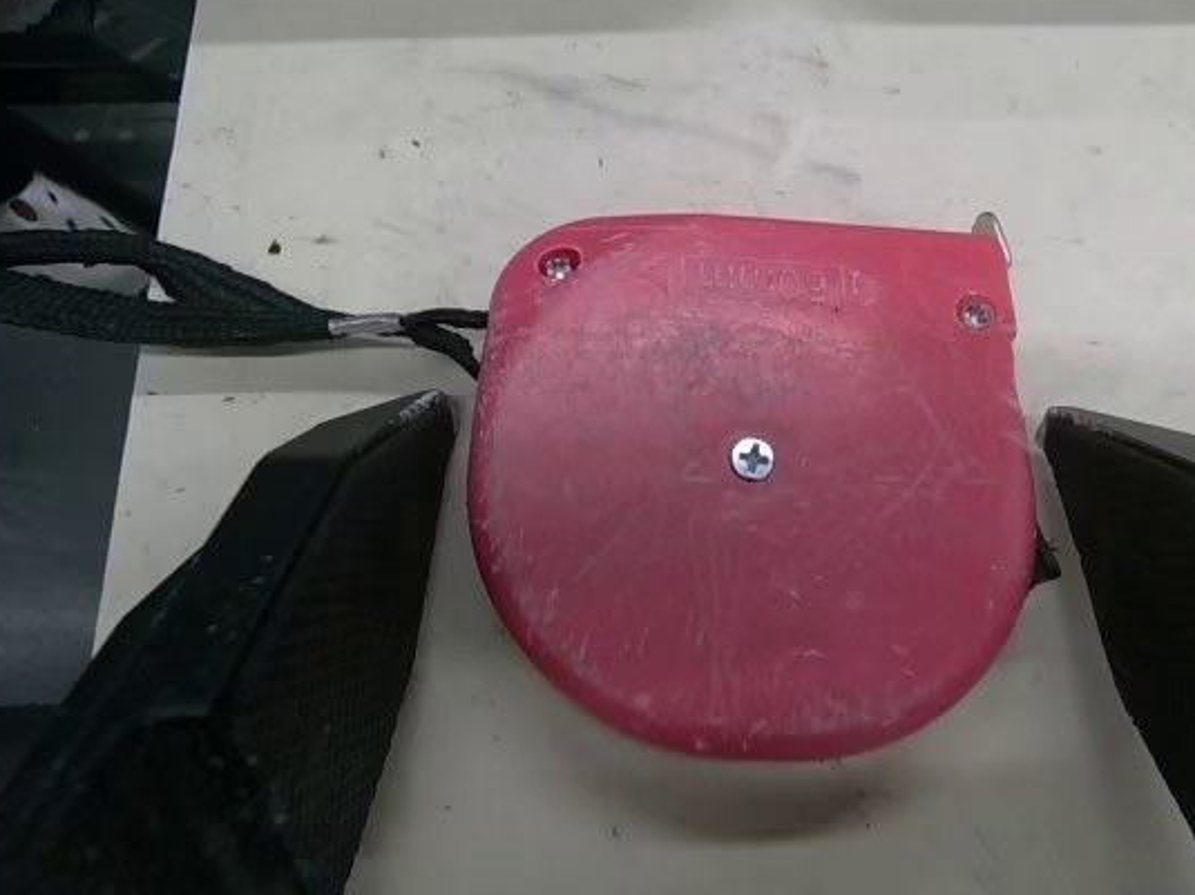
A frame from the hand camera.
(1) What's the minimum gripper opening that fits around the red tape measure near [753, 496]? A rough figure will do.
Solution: I'd estimate 5 cm.
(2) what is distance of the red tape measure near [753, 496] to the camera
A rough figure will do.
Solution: I'd estimate 8 cm.
